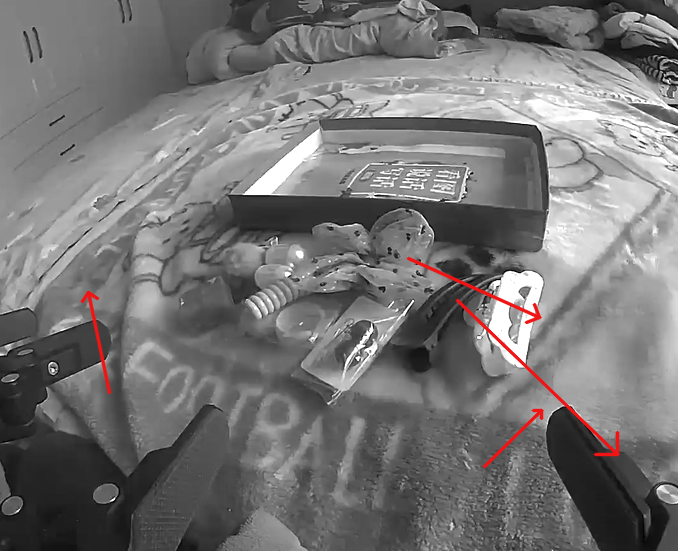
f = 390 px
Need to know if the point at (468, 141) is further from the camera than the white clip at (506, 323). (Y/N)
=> Y
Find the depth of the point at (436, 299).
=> From the lens, the point at (436, 299) is about 252mm away.
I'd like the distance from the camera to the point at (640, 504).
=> The distance from the camera to the point at (640, 504) is 51mm.
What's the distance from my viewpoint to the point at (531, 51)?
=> The estimated depth of the point at (531, 51) from the camera is 1170mm.
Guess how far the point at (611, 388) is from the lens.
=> In camera coordinates, the point at (611, 388) has a depth of 189mm.
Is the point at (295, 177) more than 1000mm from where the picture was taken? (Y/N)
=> N
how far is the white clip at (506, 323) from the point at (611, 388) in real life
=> Measured in 3D, the distance from the point at (611, 388) to the white clip at (506, 323) is 82mm.
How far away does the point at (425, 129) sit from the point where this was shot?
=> The distance from the camera to the point at (425, 129) is 485mm.
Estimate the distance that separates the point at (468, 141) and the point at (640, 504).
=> A string stretched from the point at (468, 141) to the point at (640, 504) would measure 482mm.
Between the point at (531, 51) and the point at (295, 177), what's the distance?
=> The 3D distance between the point at (531, 51) and the point at (295, 177) comes to 1265mm.
